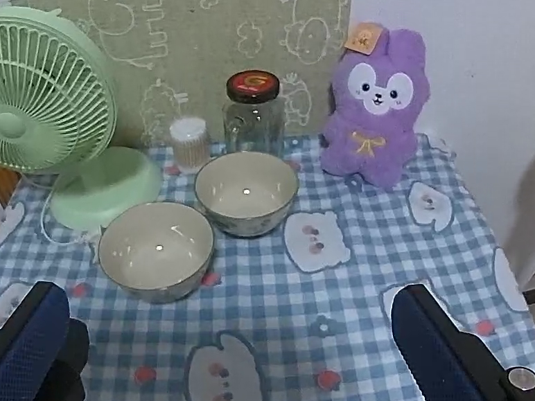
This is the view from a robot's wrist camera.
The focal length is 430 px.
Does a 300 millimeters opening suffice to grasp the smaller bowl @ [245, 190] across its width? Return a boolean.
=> true
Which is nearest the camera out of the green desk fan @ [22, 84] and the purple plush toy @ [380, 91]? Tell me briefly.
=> The closer one is the green desk fan.
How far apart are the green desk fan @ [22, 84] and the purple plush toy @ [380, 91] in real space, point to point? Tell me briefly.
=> Looks like 436 millimeters.
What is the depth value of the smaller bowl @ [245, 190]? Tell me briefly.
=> Estimated at 559 millimeters.
